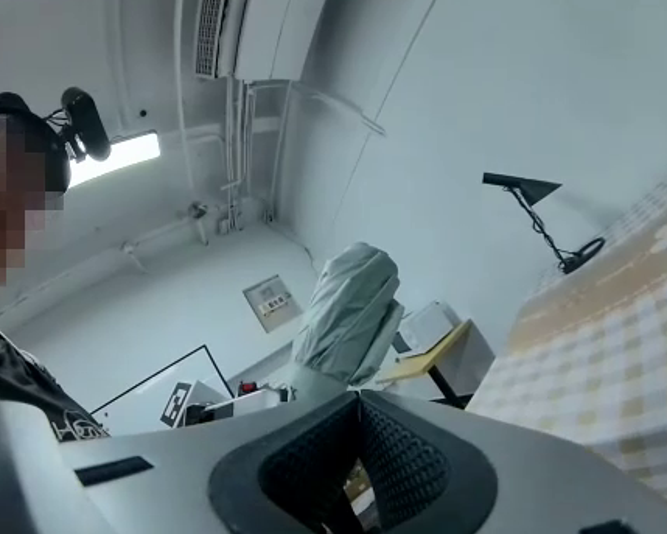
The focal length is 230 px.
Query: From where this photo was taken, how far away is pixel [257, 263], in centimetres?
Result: 275.6 centimetres
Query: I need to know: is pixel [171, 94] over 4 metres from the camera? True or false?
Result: false
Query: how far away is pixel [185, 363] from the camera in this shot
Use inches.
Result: 62.7 inches
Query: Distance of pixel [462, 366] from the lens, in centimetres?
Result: 161.6 centimetres
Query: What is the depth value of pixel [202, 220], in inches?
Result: 98.7 inches
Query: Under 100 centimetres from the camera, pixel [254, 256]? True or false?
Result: false
